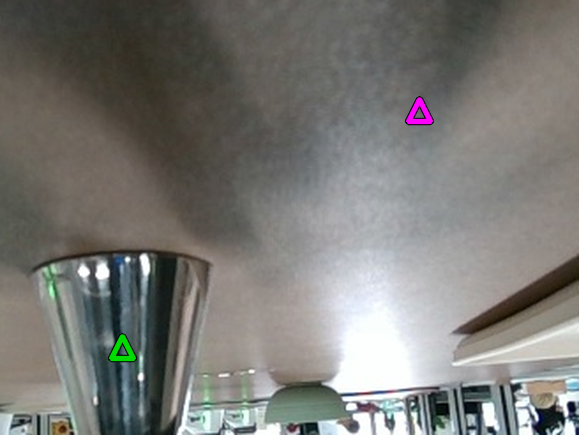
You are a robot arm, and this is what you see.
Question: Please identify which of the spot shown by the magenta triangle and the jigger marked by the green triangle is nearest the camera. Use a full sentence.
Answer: Between the spot shown by the magenta triangle and the jigger marked by the green triangle, the one that comes first in depth is the spot shown by the magenta triangle.

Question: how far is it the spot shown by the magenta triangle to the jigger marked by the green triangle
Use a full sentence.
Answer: As the crow flies, the spot shown by the magenta triangle to the jigger marked by the green triangle is 8 cm.

